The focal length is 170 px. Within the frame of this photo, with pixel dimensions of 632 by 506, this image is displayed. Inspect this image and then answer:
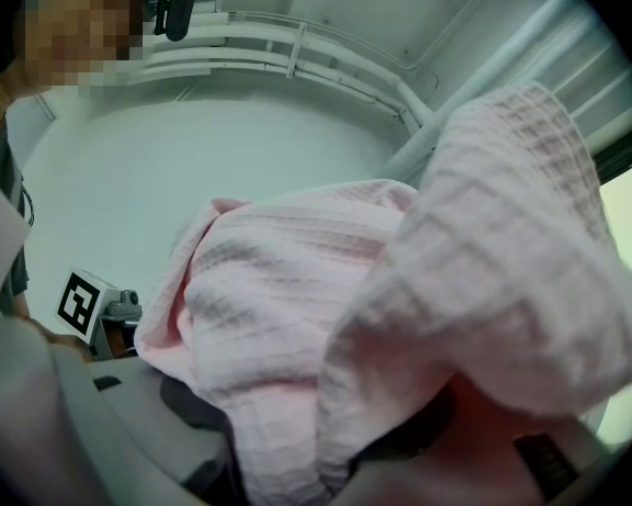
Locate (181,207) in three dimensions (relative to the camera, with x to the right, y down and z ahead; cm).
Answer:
(-64.5, -21.8, 64.2)

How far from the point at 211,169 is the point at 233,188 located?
0.601 feet

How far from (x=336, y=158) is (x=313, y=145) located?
0.18 metres

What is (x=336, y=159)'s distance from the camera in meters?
1.04

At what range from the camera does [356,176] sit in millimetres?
1059

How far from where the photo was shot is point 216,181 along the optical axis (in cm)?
73.2

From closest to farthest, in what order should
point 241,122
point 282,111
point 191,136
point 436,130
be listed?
1. point 436,130
2. point 191,136
3. point 241,122
4. point 282,111

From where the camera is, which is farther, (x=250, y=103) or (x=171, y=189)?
(x=250, y=103)

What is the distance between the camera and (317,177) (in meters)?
0.95

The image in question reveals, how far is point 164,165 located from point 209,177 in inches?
12.24

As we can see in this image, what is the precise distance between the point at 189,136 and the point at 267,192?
2.205ft

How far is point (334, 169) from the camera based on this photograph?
1008 millimetres

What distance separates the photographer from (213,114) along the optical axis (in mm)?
829

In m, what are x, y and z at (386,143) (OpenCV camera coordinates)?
(0.674, -1.020, 1.331)

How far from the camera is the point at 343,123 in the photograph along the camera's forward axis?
47.55 inches

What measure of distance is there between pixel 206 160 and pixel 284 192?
487 millimetres

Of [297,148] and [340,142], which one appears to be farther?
[340,142]

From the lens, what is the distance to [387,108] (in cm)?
106.3

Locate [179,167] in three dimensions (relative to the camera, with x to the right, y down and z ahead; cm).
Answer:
(-73.9, -47.2, 67.6)

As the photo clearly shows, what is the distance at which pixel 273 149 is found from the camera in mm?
898

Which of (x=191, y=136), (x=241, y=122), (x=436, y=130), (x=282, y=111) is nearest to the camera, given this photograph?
(x=436, y=130)

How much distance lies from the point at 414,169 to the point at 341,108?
999 mm

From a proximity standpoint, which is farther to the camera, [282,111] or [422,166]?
[282,111]
